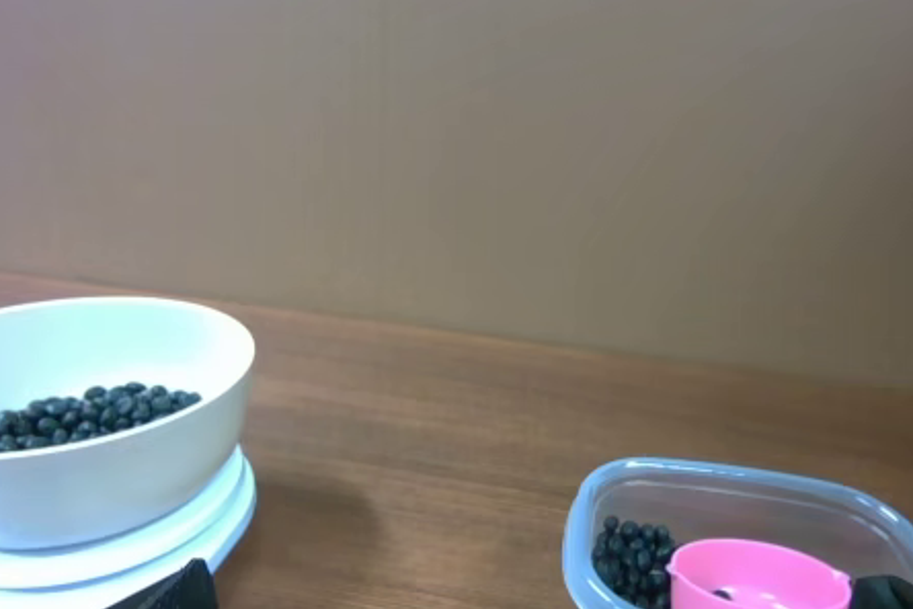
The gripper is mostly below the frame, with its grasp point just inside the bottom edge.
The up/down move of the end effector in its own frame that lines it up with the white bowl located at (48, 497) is 0.085 meters down.
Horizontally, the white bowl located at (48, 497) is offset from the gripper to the left.
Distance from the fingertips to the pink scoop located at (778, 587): 0.249 meters.
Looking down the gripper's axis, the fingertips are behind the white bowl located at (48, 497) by 0.141 meters.
